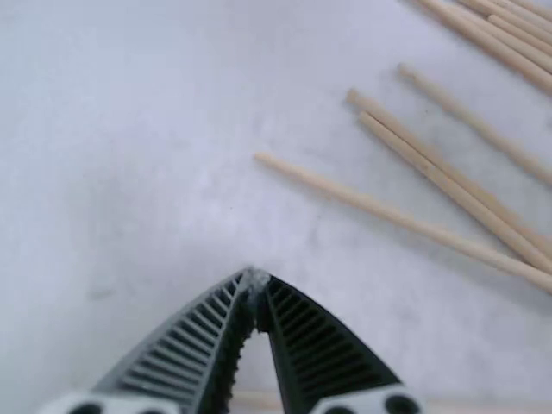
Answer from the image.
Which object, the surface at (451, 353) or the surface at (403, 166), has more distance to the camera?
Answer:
surface at (403, 166)
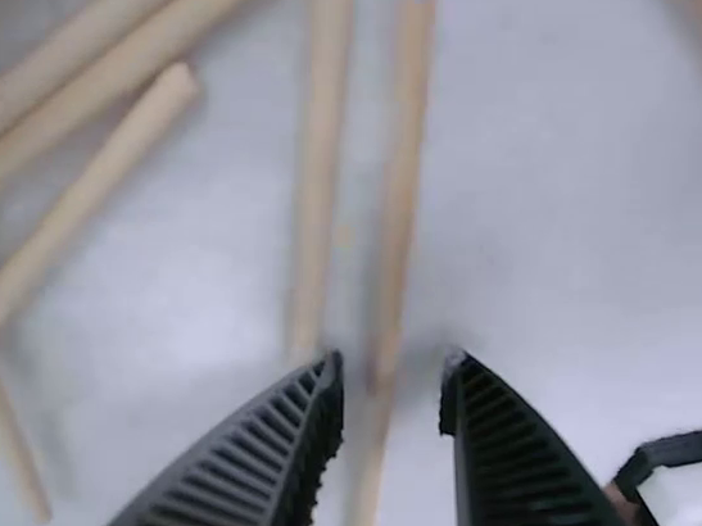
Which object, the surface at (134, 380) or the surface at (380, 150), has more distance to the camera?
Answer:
surface at (134, 380)
